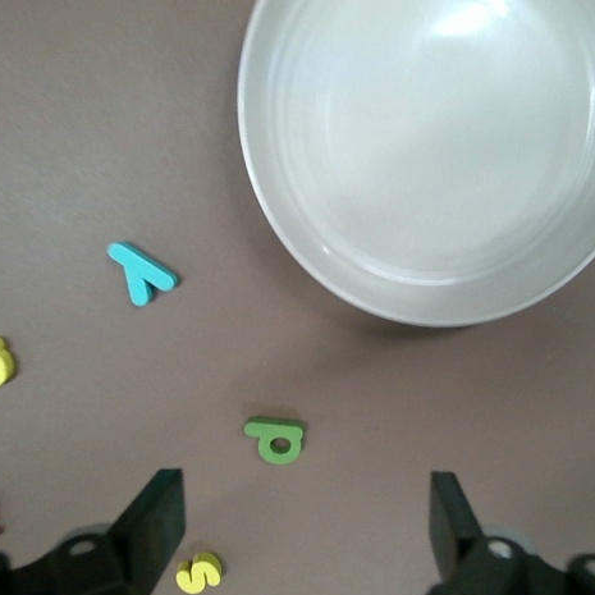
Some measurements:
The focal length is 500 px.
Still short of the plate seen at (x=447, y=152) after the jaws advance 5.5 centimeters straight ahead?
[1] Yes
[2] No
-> 1
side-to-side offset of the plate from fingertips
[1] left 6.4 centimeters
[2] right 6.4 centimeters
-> 2
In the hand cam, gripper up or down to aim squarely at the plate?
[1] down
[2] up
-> 2
